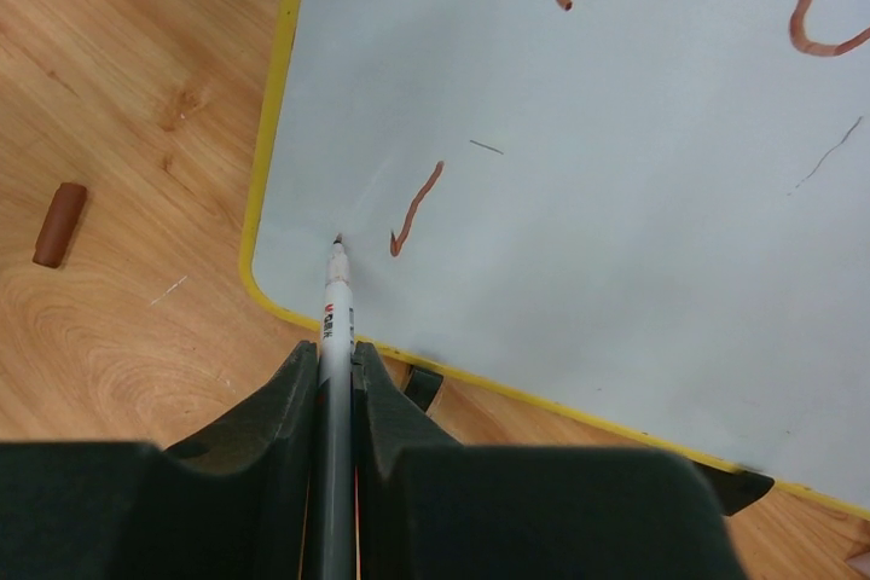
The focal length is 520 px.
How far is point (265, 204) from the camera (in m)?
0.200
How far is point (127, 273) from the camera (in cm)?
25.2
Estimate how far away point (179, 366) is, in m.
0.248
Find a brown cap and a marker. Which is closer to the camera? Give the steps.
Brown cap: pixel (70, 196), depth ≈ 24.9 cm
Marker: pixel (336, 470), depth ≈ 10.5 cm
Depths: 10.5 < 24.9
Closer: marker
